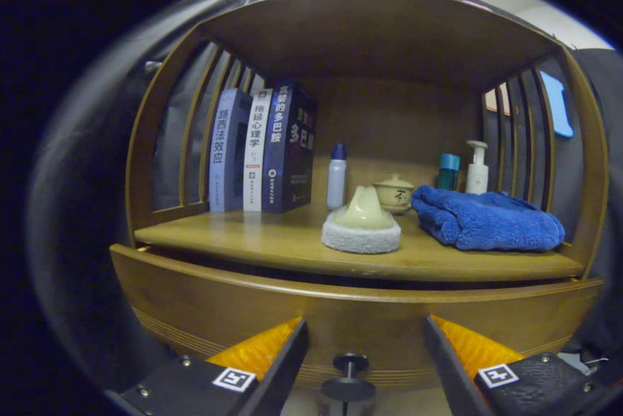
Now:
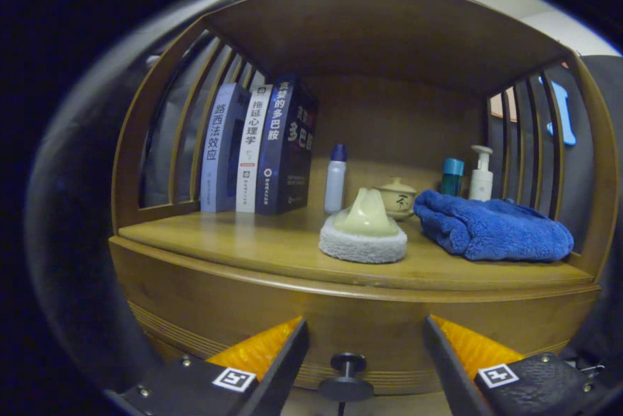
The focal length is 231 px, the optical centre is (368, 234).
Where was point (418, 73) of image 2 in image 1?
[413, 71]
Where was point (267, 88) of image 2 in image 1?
[267, 92]
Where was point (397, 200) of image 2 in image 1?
[395, 195]
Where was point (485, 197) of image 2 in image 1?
[481, 190]
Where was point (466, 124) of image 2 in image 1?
[462, 120]
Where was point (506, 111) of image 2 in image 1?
[500, 105]
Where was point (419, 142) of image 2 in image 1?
[416, 138]
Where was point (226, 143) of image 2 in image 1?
[231, 146]
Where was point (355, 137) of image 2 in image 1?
[355, 136]
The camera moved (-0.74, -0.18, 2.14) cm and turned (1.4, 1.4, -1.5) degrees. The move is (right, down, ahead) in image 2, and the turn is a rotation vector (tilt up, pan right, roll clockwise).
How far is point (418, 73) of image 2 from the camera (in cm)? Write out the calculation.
In image 1: (413, 71)
Lens distortion: too large to triangulate
Depth by eye ≈ 37.1 cm
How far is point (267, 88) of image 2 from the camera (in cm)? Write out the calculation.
In image 1: (267, 92)
Lens distortion: too large to triangulate
Depth by eye ≈ 27.4 cm
